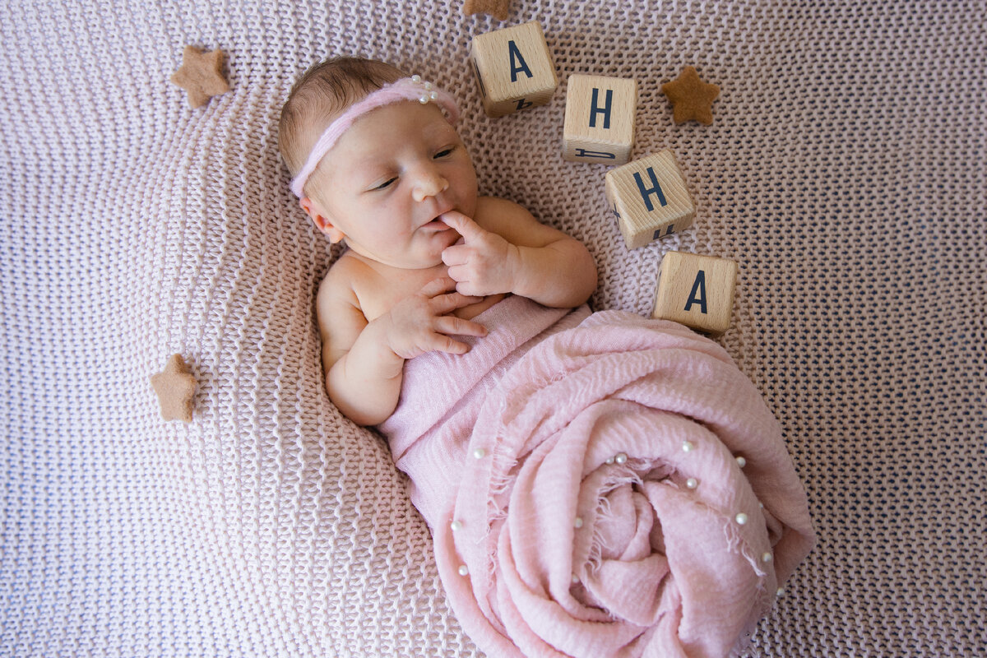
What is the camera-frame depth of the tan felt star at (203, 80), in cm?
64.3
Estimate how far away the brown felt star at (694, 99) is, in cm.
63.1
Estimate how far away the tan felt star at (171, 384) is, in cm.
58.7
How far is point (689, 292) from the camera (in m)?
0.593
